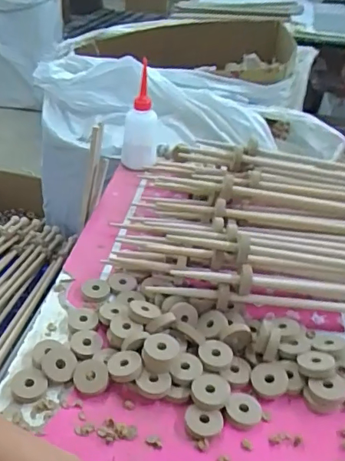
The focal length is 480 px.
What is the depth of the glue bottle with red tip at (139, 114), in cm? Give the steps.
Edges: (143, 58), (137, 170)
Physical size ≈ 18.8 cm
Size in pixels = sqrt((143 - 137)^2 + (170 - 58)^2) = 112 px
Distance from the camera = focal length * physical size / size in pixels = 480 * 18.8 / 112 = 80.6 cm
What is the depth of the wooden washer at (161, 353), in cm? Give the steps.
Edges: (160, 332), (160, 374)
Physical size ≈ 4.1 cm
Size in pixels = 374 - 332 = 42 px
Distance from the camera = focal length * physical size / size in pixels = 480 * 4.1 / 42 = 46.9 cm
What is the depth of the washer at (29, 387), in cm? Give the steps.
Edges: (10, 385), (48, 385)
Physical size ≈ 3.8 cm
Size in pixels = 48 - 10 = 38 px
Distance from the camera = focal length * physical size / size in pixels = 480 * 3.8 / 38 = 48.0 cm
